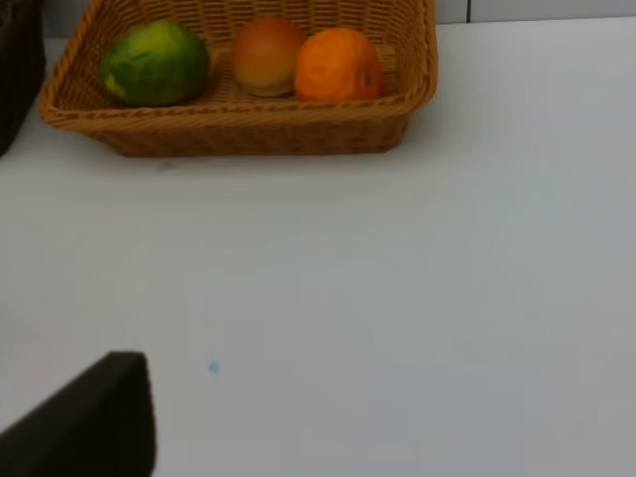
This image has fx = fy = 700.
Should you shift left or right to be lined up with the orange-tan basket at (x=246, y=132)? For the orange-tan basket at (x=246, y=132), it's left.
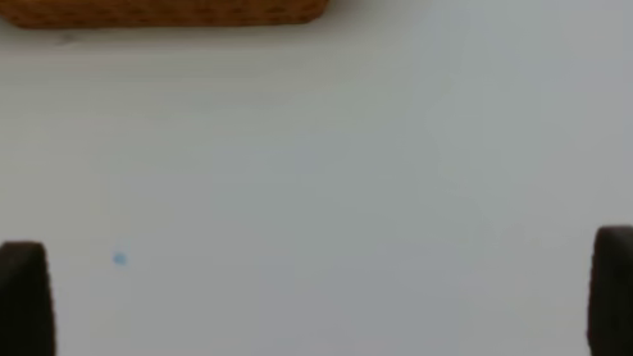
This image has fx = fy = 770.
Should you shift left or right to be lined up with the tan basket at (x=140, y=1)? For the tan basket at (x=140, y=1), it's left.
